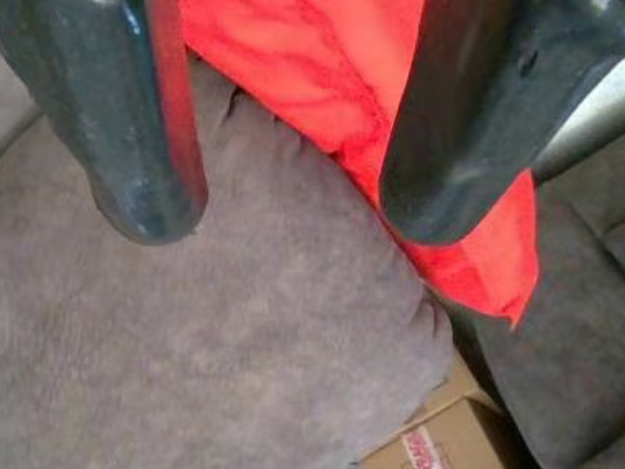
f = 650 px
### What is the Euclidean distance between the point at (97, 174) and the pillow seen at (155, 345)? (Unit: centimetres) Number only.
24.6

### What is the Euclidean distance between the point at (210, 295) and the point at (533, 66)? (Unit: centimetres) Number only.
25.5

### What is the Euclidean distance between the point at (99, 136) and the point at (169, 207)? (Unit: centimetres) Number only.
2.1

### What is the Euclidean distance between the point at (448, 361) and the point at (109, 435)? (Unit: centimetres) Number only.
20.7

